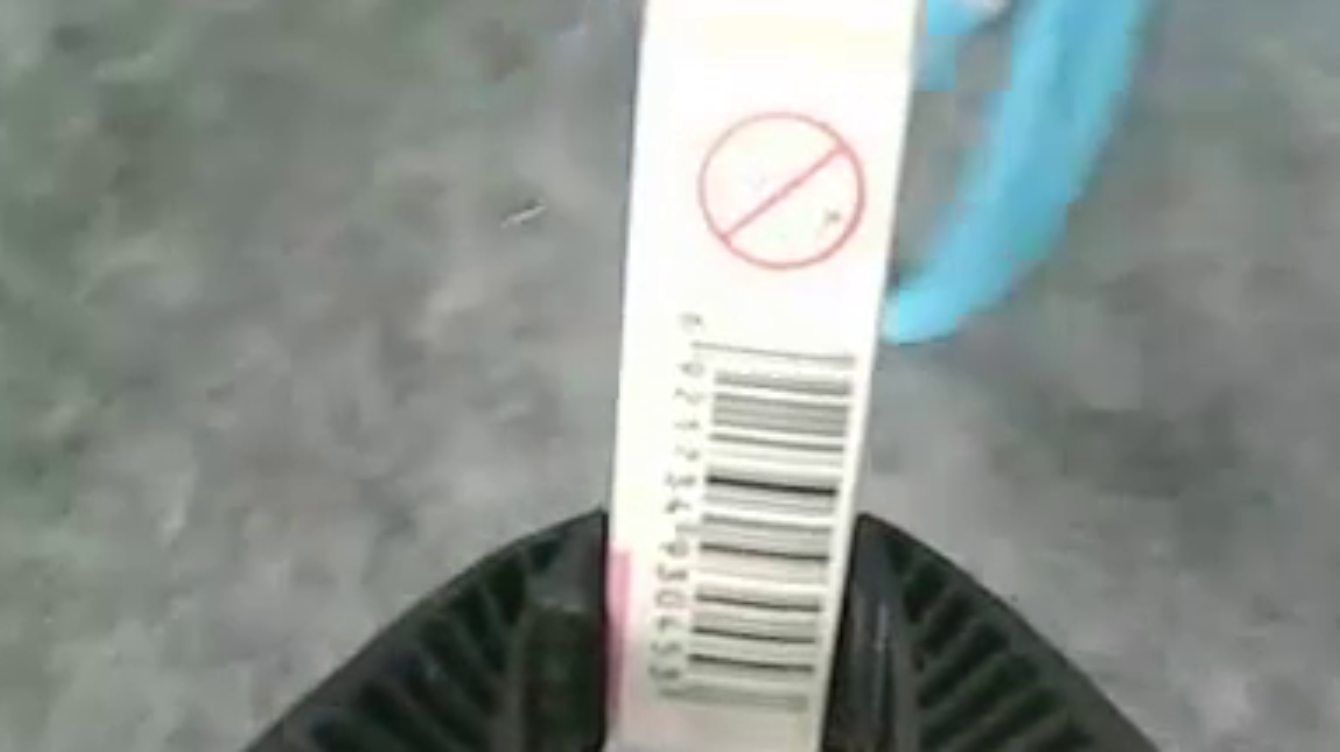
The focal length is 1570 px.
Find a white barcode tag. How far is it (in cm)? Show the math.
Position in the image: (760, 351)
Opposite edges: (624, 307), (875, 330)
Size in the image = √((875 - 624)² + (330 - 307)²) = 252 px
Actual size ≈ 1.7 cm
Distance = focal length × actual size / size in the image = 1570 × 1.7 / 252 = 10.6 cm
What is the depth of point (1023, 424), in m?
0.21
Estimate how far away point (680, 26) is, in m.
0.10
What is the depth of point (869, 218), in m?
0.10
